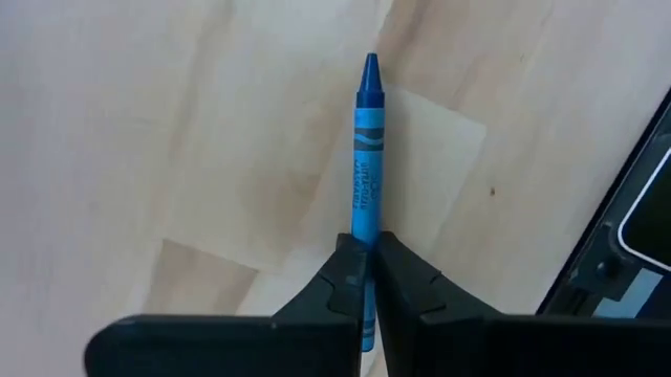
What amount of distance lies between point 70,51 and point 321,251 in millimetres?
89

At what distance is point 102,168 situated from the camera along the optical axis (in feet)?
0.317

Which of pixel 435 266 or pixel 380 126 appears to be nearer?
pixel 380 126

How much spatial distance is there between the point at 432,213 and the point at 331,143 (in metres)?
0.040

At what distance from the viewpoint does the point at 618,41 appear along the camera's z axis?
4.08 inches

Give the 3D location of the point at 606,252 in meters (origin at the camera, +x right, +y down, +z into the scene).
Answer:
(0.090, 0.021, 0.113)

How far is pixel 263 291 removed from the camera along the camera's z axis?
112 millimetres

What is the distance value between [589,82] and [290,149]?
9.6cm

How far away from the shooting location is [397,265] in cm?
7.9

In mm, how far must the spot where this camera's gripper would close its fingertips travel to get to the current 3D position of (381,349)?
41

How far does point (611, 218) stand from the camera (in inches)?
4.45

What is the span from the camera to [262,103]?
0.097m

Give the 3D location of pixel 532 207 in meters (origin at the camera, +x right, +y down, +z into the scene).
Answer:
(0.066, 0.006, 0.115)

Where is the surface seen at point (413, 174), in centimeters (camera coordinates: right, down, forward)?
(2.4, -0.5, 10.7)

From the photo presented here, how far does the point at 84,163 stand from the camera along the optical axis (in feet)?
0.314

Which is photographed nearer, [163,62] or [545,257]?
[163,62]

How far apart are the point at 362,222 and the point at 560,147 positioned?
71 millimetres

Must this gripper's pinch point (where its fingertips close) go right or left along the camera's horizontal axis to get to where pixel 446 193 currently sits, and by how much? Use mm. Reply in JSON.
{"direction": "right", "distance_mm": 25}

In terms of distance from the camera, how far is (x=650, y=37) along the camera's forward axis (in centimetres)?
10.4

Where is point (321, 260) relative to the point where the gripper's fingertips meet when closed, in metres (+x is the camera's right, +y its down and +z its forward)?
(-0.015, 0.004, 0.002)

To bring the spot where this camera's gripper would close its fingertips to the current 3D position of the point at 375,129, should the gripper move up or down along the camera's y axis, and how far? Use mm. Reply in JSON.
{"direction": "up", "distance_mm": 36}

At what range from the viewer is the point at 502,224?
0.379ft

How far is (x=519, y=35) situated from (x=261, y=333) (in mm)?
109

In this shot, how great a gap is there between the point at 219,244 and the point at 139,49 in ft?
0.194

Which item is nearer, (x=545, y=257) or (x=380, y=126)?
(x=380, y=126)
